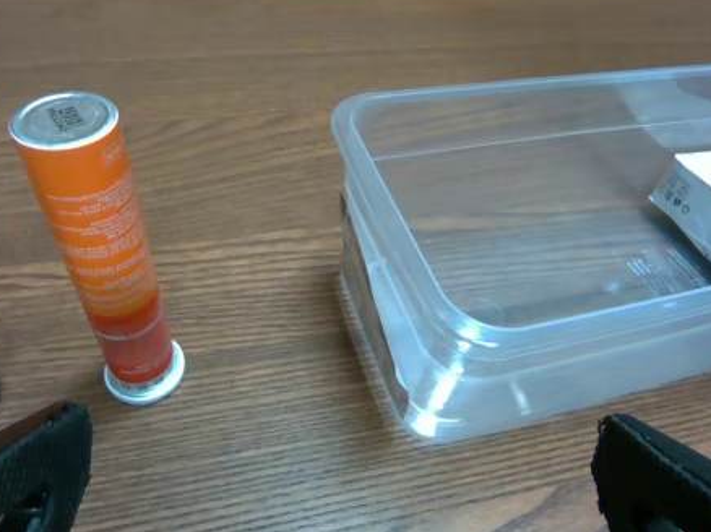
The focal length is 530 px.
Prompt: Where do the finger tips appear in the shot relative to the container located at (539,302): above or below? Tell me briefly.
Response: The finger tips appear below the container located at (539,302) in the shot.

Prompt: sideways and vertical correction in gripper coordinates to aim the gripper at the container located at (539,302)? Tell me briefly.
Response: Move the gripper 108 millimetres right and 82 millimetres down.

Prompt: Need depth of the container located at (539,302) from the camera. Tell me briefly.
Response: Looks like 288 millimetres.

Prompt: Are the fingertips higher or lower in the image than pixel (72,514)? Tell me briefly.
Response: The fingertips are higher in the image.

